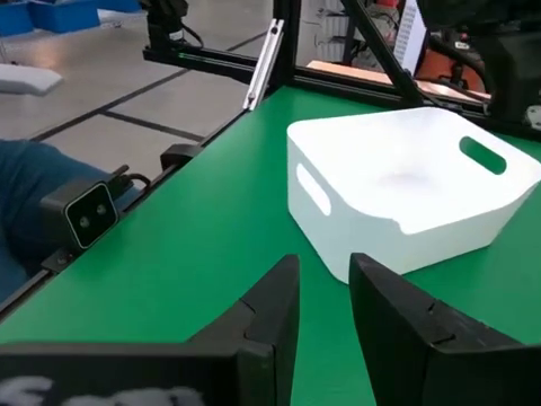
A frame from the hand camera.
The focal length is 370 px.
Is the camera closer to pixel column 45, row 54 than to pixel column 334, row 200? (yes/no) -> No.
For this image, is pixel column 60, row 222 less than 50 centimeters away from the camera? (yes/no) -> Yes.
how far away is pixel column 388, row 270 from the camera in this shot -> 9.2 centimeters.
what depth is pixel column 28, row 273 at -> 69.9 centimeters.
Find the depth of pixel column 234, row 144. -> 44.5 centimeters.
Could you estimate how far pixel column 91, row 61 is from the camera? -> 290.9 centimeters.
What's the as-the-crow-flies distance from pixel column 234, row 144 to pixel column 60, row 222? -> 22.0 centimeters.
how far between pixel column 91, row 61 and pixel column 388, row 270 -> 334.5 centimeters.
